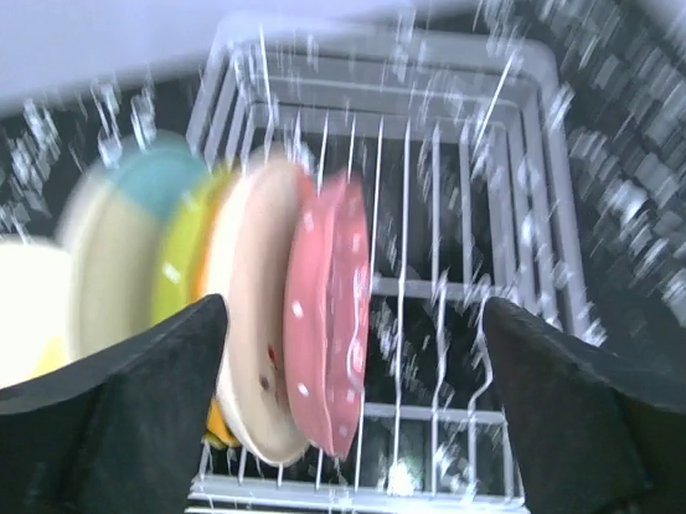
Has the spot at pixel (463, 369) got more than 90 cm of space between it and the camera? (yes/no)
No
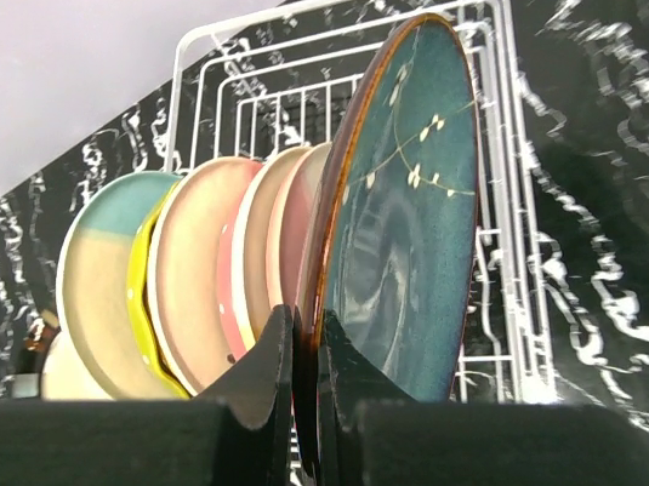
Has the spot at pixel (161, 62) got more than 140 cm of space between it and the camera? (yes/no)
No
